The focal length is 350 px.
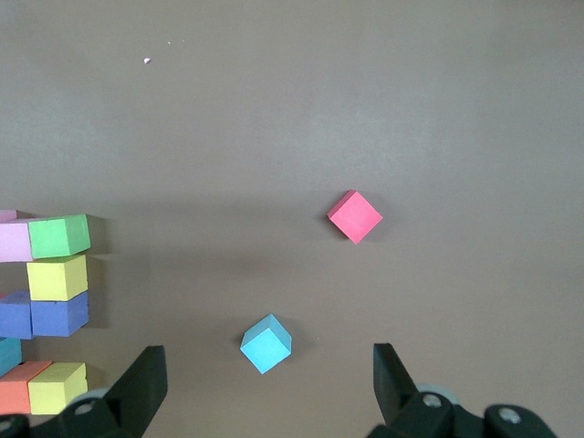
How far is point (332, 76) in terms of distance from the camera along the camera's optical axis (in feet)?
1.879

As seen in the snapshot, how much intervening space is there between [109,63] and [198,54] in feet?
0.484

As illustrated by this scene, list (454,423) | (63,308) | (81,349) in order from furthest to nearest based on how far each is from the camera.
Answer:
(81,349) → (63,308) → (454,423)

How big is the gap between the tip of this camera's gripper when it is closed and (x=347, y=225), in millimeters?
397

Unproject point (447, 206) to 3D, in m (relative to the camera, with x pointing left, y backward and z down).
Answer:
(-0.262, -0.601, -0.024)

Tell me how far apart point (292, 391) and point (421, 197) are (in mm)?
420

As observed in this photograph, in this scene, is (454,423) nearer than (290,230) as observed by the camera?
Yes

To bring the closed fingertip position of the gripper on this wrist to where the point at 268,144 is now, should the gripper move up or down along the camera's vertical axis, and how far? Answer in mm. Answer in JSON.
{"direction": "up", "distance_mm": 186}

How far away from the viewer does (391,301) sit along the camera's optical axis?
623 mm

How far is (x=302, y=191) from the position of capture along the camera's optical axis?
59.8cm

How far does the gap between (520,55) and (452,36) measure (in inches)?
4.57

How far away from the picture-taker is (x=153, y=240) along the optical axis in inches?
24.01

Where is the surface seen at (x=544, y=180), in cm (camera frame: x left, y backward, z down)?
(-42.5, -59.4, -6.8)

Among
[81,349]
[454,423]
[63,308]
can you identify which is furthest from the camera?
[81,349]

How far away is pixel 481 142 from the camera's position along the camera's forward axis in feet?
1.924

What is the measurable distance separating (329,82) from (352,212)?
0.217 metres

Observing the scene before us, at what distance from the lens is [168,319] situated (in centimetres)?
62.9

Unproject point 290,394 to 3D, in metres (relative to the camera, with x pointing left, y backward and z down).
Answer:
(0.006, -0.648, 0.321)

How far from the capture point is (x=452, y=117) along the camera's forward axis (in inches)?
22.87

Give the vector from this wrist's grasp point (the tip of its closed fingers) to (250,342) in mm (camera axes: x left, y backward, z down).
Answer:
(60, -408, 138)

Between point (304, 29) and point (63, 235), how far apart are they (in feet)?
1.637

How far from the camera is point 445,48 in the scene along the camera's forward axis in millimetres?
566

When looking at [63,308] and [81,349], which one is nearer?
[63,308]

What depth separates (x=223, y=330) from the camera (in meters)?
0.631

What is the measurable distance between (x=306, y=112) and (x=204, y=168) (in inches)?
7.58

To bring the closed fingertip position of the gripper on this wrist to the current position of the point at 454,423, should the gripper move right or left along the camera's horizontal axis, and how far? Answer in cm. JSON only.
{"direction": "right", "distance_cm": 5.6}
